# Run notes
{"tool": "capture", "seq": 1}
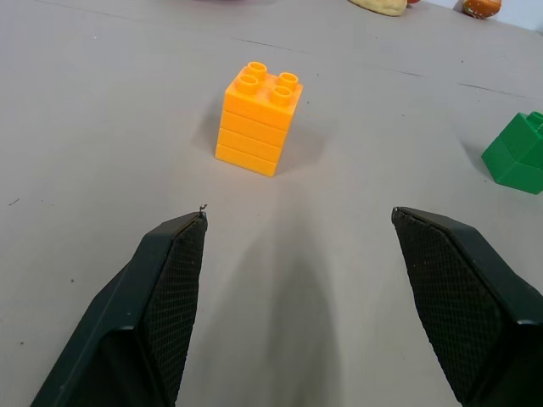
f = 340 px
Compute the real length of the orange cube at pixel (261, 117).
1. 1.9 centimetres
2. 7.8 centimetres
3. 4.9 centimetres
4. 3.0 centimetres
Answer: 3. 4.9 centimetres
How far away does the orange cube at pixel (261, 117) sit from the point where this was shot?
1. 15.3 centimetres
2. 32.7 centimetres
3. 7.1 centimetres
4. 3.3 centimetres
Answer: 1. 15.3 centimetres
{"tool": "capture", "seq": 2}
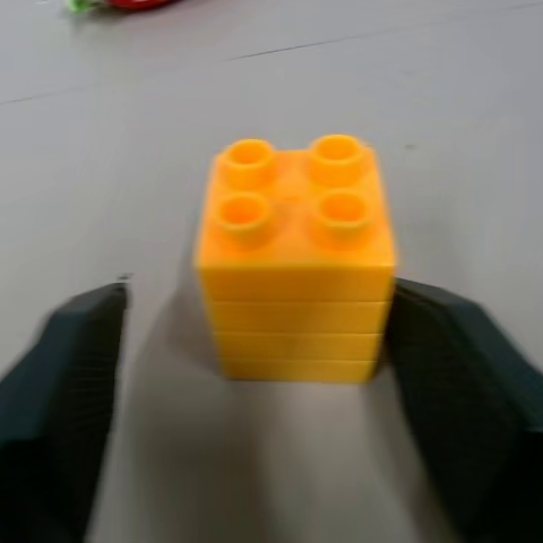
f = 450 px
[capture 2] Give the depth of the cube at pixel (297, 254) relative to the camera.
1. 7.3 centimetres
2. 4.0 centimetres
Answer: 1. 7.3 centimetres
